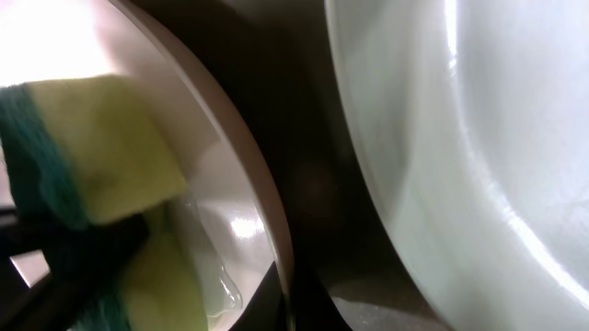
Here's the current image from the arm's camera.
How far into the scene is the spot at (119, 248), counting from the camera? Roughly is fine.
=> About 10 cm from the camera.
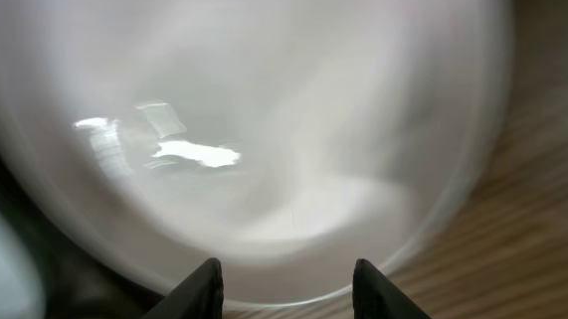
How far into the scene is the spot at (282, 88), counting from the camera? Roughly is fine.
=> About 12 cm from the camera.
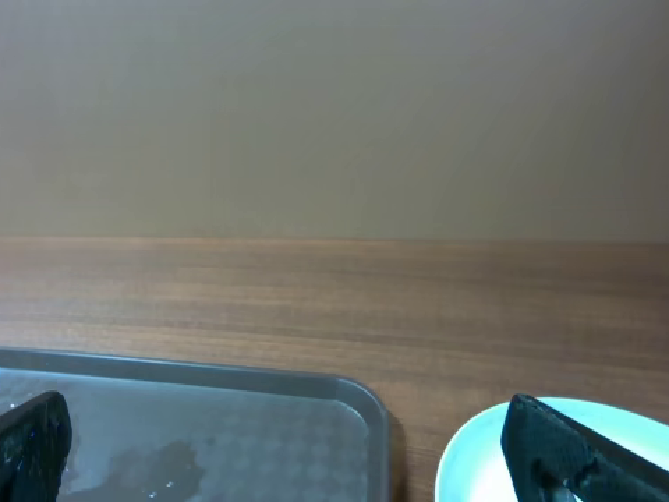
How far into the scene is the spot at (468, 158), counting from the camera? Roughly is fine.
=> About 57 cm from the camera.
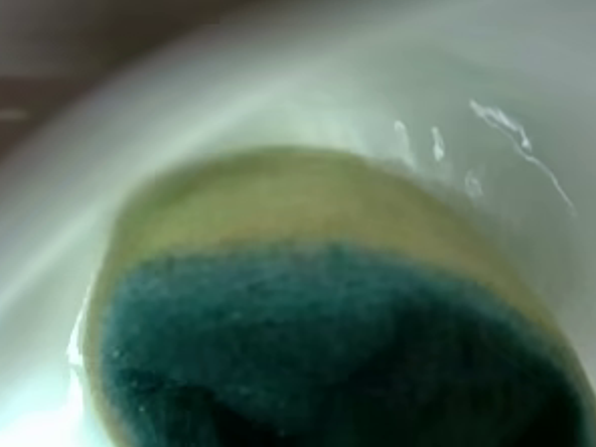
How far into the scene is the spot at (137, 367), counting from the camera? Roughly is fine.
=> About 9 cm from the camera.
